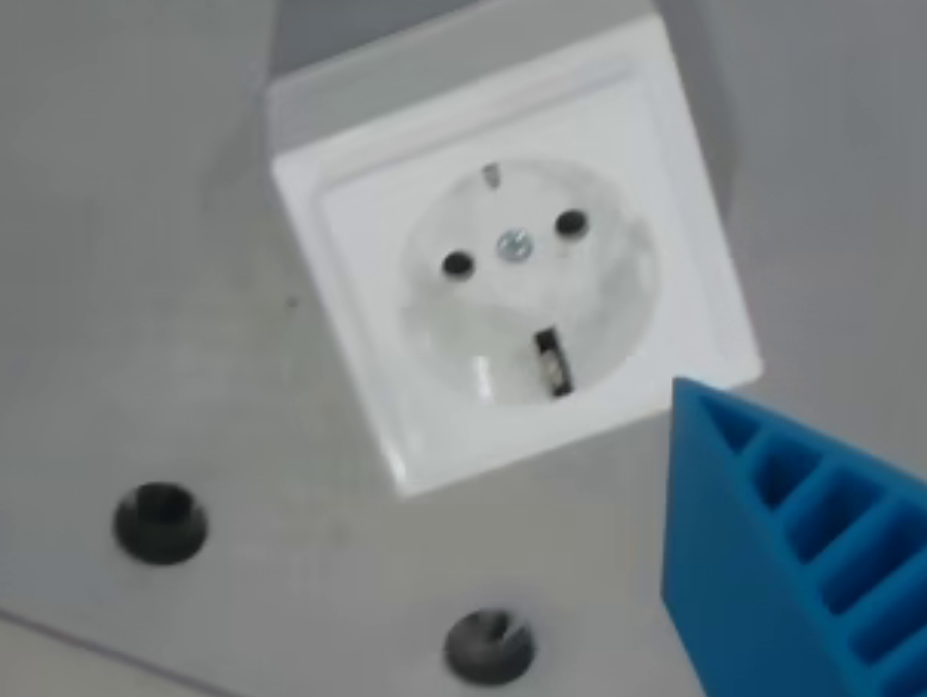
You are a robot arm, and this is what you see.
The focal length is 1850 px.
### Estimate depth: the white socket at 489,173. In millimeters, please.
Around 284 millimeters

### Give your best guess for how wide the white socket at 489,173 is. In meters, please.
Around 0.061 meters

